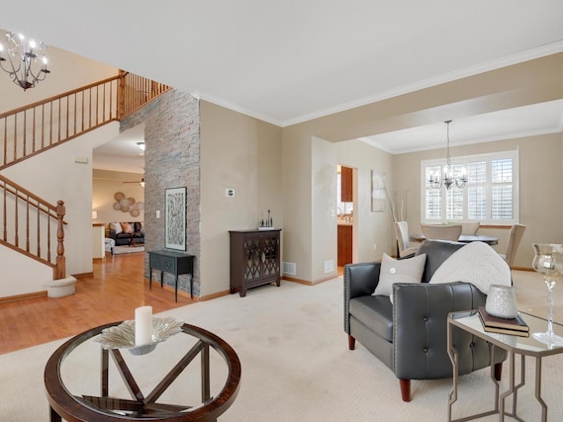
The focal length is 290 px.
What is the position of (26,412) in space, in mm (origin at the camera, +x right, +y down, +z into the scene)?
(-1444, 1145, 1710)

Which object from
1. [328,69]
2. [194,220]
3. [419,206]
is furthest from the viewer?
[419,206]

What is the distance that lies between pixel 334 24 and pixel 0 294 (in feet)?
16.5

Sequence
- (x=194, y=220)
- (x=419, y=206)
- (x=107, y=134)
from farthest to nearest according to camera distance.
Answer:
(x=419, y=206)
(x=107, y=134)
(x=194, y=220)

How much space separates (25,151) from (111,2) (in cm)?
420

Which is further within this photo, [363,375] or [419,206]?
[419,206]

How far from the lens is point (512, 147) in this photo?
228 inches

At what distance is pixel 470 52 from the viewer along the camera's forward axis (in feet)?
8.92

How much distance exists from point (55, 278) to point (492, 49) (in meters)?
5.96

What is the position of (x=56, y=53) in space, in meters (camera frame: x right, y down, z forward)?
(-4.39, -3.08, 5.90)

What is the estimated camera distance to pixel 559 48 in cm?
256

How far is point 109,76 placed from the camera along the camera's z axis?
22.5ft

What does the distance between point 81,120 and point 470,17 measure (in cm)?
650

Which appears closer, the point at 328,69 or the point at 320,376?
the point at 320,376

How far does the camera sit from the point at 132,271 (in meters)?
5.90

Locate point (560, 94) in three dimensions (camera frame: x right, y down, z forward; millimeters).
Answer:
(2850, -1190, 2914)

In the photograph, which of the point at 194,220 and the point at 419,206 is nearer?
the point at 194,220

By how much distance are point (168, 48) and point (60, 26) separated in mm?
819

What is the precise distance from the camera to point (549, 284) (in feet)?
4.68

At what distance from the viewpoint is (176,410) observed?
139cm

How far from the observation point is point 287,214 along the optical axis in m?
4.91

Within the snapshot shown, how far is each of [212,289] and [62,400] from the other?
294 cm

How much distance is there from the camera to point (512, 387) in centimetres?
131
